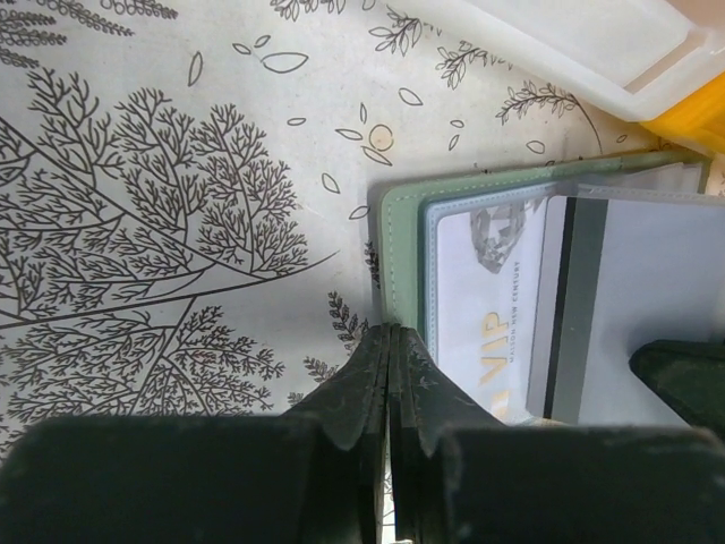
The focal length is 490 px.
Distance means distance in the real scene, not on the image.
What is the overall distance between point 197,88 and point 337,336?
7.6 centimetres

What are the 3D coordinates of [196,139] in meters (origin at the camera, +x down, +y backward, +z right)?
(-0.031, -0.117, -0.038)

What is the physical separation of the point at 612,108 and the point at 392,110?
6.2 cm

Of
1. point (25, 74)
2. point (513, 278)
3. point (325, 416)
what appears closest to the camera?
point (325, 416)

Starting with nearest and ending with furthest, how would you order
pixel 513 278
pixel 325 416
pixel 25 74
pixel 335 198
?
pixel 325 416, pixel 25 74, pixel 335 198, pixel 513 278

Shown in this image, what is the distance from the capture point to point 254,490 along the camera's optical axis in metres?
0.030

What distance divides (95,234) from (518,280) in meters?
0.123

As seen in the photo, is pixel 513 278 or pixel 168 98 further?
pixel 513 278

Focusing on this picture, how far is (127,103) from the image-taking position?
10.9 cm

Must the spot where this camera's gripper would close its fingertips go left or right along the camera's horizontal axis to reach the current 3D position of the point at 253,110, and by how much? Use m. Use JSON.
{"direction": "left", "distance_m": 0.036}

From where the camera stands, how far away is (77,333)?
0.118 m

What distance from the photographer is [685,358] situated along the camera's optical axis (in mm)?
143

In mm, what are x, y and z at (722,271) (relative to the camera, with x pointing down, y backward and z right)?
(0, -138, 109)

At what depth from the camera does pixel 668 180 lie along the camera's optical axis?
18.7 centimetres

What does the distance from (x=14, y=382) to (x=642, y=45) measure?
16.8 cm

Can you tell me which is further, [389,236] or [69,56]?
[389,236]

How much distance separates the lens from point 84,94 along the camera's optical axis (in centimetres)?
10.5

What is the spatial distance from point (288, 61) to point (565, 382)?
0.467 feet

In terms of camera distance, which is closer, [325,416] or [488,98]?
[325,416]

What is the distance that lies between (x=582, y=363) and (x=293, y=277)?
108 millimetres

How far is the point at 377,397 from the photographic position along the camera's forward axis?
3.50 inches

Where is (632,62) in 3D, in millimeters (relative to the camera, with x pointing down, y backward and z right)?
(-53, -118, 69)

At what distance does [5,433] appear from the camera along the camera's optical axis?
117 millimetres

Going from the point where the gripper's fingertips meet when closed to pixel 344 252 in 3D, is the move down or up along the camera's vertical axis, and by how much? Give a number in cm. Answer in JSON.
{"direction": "up", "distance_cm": 2.6}

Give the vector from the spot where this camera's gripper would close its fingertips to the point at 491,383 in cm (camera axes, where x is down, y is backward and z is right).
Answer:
(1.9, -2.1, 3.6)

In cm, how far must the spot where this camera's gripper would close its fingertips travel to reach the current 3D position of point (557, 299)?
6.3

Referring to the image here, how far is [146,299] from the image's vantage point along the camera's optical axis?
0.400 ft
